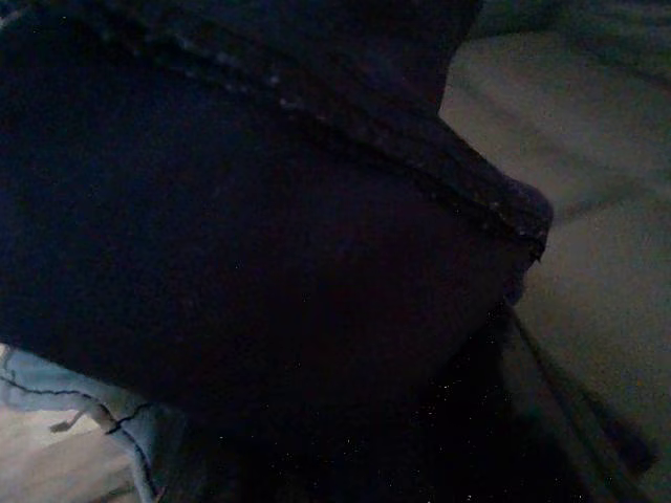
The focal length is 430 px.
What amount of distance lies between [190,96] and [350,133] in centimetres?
2.2

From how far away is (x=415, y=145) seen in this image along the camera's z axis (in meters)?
0.057

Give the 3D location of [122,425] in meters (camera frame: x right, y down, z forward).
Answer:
(-0.037, 0.030, 0.071)

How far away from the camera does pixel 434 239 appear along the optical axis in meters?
0.060

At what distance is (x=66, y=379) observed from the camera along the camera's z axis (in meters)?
0.074

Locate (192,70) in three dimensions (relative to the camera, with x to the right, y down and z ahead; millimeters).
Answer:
(-19, -23, 54)

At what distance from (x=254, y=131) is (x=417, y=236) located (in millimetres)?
27

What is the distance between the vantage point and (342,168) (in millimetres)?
56

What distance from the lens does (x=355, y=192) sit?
0.187 feet

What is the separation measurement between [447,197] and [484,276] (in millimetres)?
14

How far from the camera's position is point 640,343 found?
38.3 cm

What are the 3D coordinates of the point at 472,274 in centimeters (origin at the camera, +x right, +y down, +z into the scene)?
(2.1, 0.4, 6.3)

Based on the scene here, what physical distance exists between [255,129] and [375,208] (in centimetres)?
1.9

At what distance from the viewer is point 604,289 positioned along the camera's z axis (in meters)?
0.416

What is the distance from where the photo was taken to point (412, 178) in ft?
0.188

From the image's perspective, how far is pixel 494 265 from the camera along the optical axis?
0.064 metres
